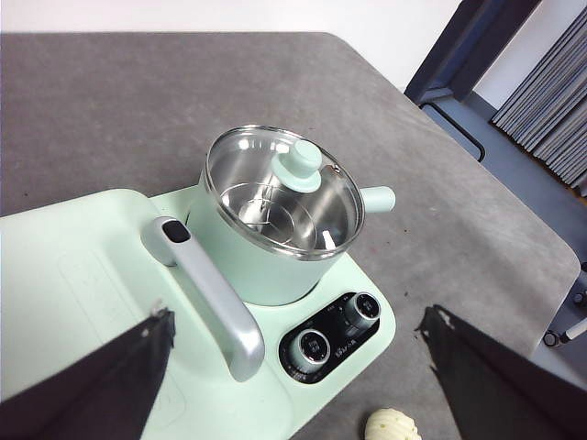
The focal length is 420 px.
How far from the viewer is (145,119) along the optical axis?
57.6cm

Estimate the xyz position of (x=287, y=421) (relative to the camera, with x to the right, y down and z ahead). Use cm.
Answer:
(-0.9, 14.6, 30.3)

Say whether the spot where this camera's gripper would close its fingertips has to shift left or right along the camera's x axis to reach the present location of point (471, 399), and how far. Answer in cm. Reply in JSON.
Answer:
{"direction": "right", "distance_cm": 3.8}

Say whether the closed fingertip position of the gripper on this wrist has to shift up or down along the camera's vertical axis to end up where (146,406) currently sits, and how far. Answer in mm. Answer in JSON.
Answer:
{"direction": "down", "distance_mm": 18}

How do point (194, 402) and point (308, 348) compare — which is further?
point (308, 348)

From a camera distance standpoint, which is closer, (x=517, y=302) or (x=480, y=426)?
(x=480, y=426)

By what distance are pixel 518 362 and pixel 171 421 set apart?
0.25 metres

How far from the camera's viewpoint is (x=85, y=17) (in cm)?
63.1

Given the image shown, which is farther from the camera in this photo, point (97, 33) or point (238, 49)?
point (238, 49)

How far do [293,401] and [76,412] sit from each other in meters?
0.30

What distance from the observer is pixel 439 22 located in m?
1.36

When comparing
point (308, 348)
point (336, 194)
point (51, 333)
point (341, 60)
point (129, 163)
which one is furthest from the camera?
point (341, 60)

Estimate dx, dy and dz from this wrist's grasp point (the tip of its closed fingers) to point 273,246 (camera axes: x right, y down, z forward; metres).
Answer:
(-0.022, -0.009, 0.210)

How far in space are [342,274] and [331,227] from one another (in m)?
0.09

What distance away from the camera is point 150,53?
26.89 inches

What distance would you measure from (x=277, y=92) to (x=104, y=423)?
2.435 ft

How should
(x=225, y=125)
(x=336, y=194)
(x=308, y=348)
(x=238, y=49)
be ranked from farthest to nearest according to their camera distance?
1. (x=238, y=49)
2. (x=225, y=125)
3. (x=336, y=194)
4. (x=308, y=348)

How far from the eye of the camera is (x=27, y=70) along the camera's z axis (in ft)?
1.78

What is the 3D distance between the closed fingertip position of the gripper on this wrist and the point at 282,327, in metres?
0.28

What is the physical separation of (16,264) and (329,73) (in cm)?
76.2

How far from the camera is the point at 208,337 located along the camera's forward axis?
318mm

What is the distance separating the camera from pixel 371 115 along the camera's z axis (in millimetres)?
867

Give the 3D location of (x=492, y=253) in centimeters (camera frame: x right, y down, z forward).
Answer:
(33.2, 5.7, 72.1)

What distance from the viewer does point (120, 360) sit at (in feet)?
0.30

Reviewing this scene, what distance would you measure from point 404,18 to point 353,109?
556mm

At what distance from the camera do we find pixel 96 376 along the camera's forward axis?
0.09 metres

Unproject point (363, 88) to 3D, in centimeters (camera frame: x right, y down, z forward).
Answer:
(14.2, -29.8, 93.9)
